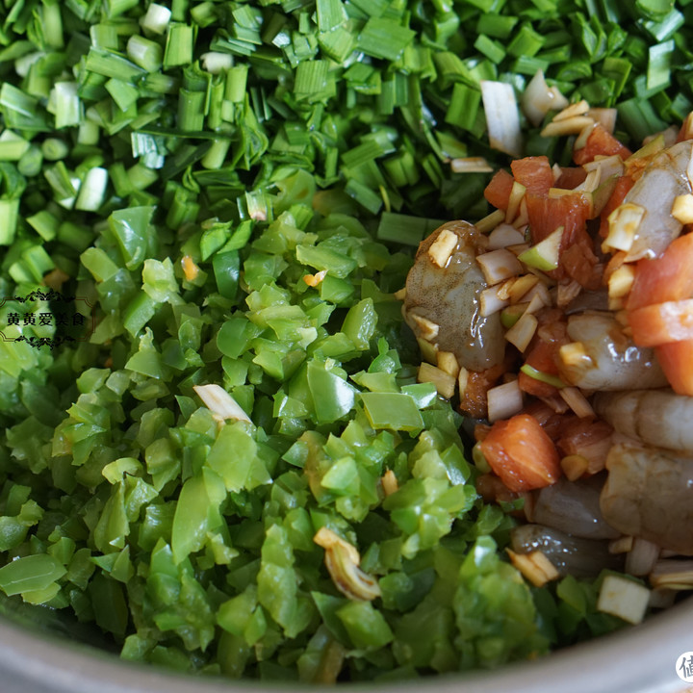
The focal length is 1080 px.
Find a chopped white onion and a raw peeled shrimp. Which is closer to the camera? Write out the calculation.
Chopped white onion: at (501, 117), depth ≈ 24.6 cm
Raw peeled shrimp: at (453, 300), depth ≈ 21.9 cm
Comparison: 21.9 < 24.6
Answer: raw peeled shrimp
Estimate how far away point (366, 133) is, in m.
0.253
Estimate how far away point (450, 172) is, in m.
0.254
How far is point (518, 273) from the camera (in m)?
0.219
